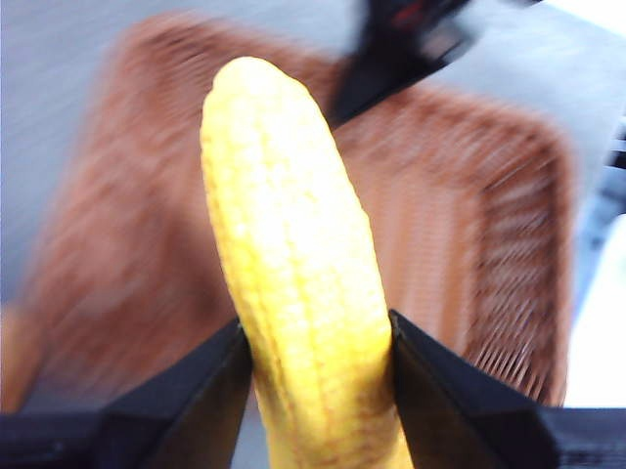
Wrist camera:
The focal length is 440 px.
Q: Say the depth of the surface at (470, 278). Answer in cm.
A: 31.2 centimetres
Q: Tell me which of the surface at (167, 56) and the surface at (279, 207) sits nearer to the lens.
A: the surface at (279, 207)
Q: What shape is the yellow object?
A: Long with a rounded end
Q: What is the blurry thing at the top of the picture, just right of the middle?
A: It is a dark, blurry object with some reddish parts, too out of focus to identify.
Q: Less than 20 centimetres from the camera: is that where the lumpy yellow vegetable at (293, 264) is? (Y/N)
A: Y
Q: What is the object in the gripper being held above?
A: A reddish-brown bin
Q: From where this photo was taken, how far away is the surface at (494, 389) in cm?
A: 8.1 centimetres
